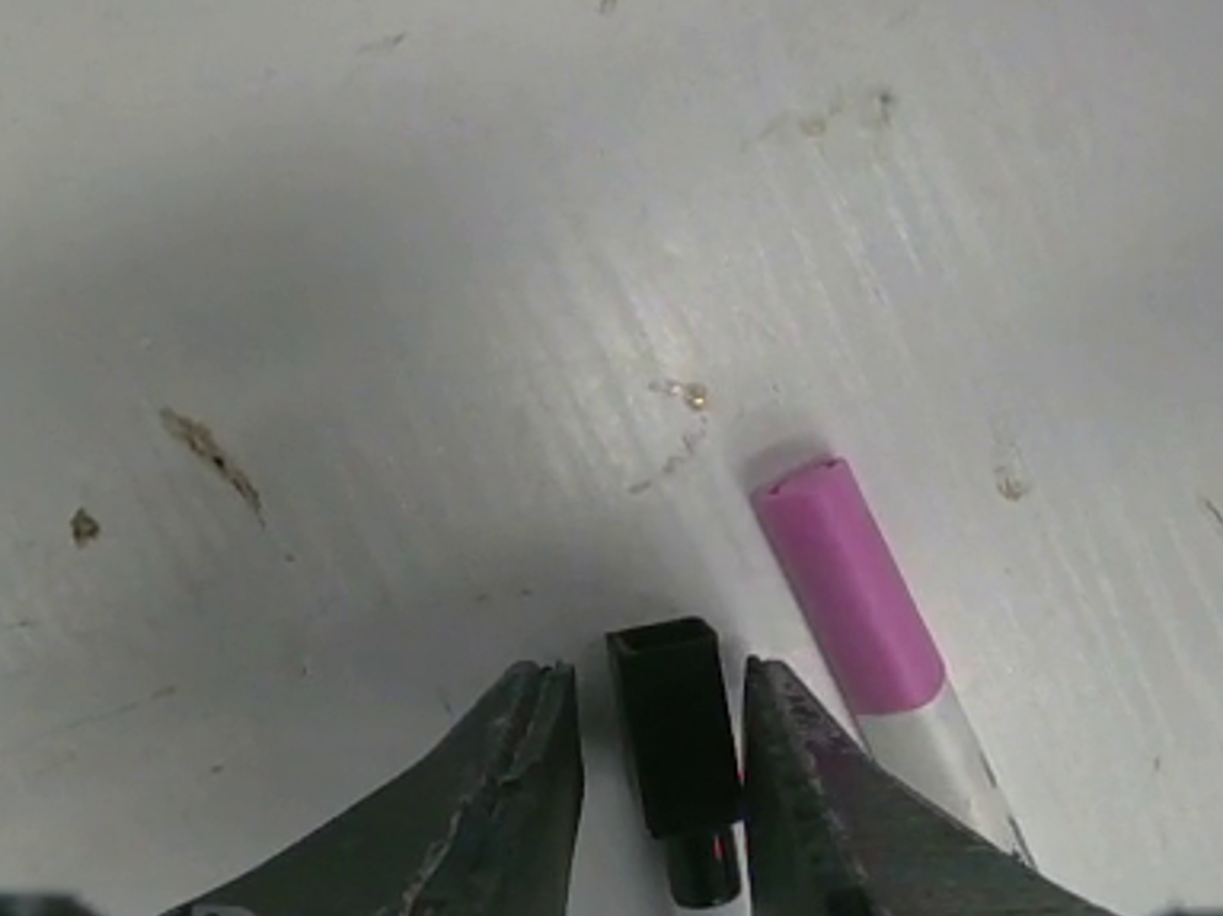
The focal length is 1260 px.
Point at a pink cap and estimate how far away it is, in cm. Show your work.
Pixel: (815, 515)
Edge pixels: (794, 472), (906, 706)
Size in the image = √((906 - 794)² + (706 - 472)²) = 259 px
Real size ≈ 3.1 cm
Depth = focal length × real size / size in the image = 1260 × 3.1 / 259 = 15.1 cm
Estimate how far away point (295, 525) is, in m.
0.146
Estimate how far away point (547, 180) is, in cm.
14.7
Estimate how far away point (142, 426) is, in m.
0.142
